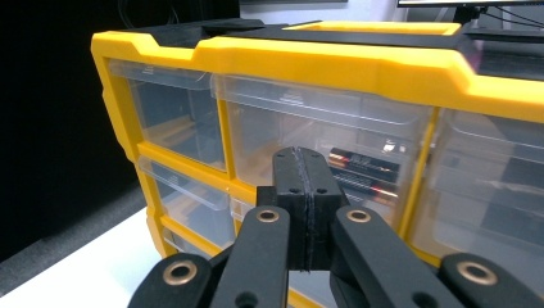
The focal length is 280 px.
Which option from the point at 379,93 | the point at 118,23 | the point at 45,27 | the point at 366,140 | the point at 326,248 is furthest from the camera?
the point at 118,23

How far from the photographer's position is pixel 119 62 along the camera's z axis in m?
0.216

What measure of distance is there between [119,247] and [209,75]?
38.8cm

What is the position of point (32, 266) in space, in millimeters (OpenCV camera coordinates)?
(-952, 450, 1106)

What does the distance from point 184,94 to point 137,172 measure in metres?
0.131

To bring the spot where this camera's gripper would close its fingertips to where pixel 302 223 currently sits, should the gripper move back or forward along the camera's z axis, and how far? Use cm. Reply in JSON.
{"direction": "back", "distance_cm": 2.8}

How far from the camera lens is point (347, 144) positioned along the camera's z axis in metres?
0.145

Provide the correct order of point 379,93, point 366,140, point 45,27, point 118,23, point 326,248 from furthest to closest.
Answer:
1. point 118,23
2. point 45,27
3. point 366,140
4. point 379,93
5. point 326,248

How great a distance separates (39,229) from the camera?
114.7cm

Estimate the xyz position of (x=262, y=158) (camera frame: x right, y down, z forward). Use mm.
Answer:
(-6, 3, 186)

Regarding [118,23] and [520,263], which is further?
[118,23]

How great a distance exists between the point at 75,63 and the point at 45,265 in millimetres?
808

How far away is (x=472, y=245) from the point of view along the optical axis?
12.9cm

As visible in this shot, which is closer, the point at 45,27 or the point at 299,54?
the point at 299,54

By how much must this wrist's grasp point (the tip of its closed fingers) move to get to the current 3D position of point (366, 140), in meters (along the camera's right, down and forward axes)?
(0.038, -0.013, 0.024)

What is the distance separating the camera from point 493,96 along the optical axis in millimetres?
90

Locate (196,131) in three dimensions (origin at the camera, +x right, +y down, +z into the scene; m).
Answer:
(-0.057, -0.017, 0.216)

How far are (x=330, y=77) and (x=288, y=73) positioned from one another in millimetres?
22

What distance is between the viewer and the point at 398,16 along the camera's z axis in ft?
4.940

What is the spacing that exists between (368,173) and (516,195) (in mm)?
58

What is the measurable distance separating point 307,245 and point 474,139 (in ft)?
0.235

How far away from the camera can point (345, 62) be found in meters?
0.116

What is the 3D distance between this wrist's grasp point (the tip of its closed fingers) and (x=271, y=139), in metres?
0.065

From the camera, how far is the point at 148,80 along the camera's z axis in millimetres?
201

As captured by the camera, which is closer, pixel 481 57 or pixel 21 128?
pixel 481 57

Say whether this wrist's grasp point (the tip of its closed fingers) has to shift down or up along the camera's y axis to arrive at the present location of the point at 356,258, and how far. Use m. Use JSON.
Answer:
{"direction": "down", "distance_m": 0.017}

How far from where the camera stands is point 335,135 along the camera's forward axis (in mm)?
147
